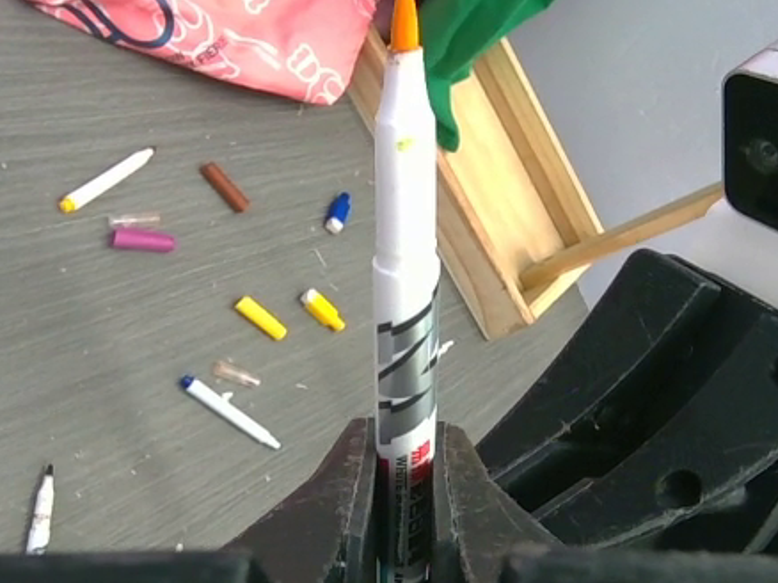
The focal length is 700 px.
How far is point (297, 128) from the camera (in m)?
0.594
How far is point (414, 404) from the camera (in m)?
0.110
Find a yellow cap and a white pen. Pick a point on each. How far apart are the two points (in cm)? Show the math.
Yellow cap: at (244, 306), depth ~ 50.1 cm
White pen: at (134, 164), depth ~ 47.1 cm
Gap in the image plane ~ 11.7 cm
Depth gap = 50.1 - 47.1 = 3.0 cm
Total distance = sqrt(gap in the image plane**2 + depth gap**2) = sqrt(11.7**2 + 3.0**2) = 12.1 cm
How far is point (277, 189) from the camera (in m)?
0.562
